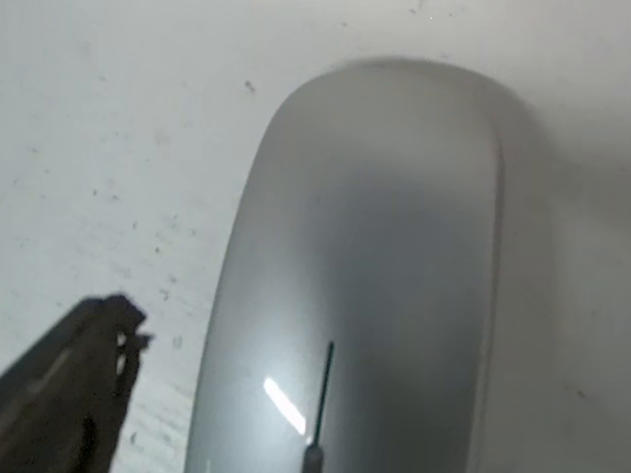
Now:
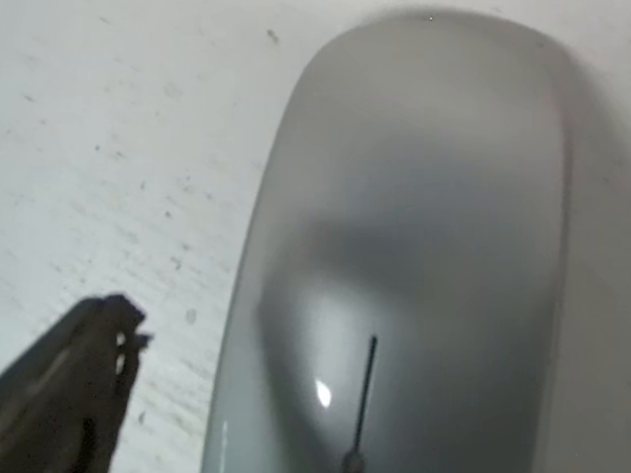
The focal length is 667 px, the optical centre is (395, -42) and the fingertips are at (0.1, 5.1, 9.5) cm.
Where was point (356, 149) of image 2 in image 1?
[320, 183]
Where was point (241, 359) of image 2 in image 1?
[218, 375]
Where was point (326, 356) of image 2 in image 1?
[290, 364]
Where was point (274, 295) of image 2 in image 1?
[247, 313]
